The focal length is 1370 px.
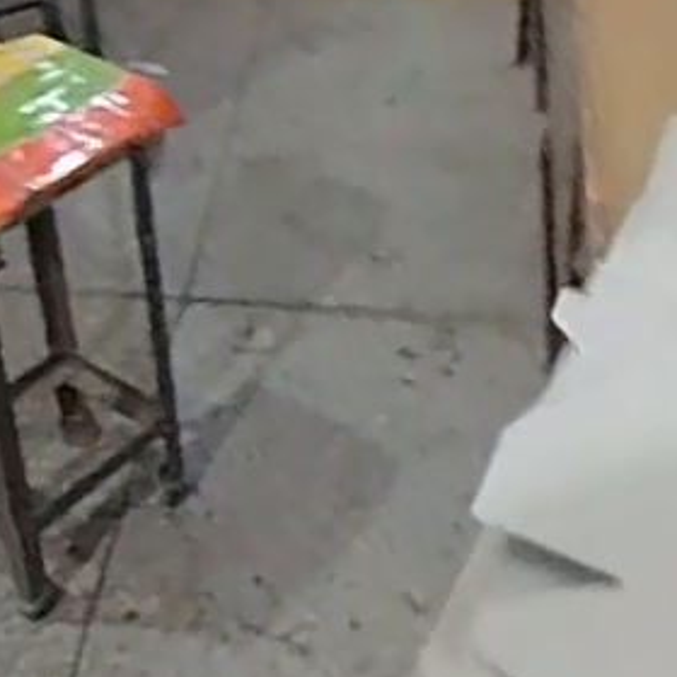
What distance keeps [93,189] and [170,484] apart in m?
0.42

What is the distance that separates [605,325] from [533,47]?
154.2cm

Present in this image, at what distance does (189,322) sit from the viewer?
6.105 ft

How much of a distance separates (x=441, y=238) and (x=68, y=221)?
49.5 cm

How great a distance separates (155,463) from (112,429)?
7.7cm

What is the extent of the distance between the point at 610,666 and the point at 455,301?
1225mm

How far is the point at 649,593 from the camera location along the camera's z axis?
2.114ft

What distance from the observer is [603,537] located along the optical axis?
0.66 m

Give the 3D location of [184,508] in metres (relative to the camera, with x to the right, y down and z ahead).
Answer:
(-0.177, 0.197, 1.578)

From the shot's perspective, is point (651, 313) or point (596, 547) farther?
point (651, 313)

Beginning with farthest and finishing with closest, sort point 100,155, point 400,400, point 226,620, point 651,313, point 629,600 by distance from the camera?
point 400,400, point 226,620, point 100,155, point 651,313, point 629,600

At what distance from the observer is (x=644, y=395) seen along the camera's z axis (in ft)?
2.56

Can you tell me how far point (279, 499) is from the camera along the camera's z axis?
160.4cm

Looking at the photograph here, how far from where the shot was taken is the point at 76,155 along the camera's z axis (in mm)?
1249

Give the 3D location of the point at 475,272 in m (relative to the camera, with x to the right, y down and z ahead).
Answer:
(0.182, -0.089, 1.834)

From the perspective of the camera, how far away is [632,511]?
67.9cm

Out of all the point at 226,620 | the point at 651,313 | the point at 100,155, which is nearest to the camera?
the point at 651,313

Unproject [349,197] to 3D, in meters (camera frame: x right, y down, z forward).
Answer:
(0.015, -0.193, 1.868)

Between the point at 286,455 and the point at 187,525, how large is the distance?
0.16 m

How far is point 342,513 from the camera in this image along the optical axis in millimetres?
1569

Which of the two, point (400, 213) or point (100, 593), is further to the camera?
point (400, 213)

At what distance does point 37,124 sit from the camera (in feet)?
4.15

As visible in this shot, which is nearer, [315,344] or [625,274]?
[625,274]
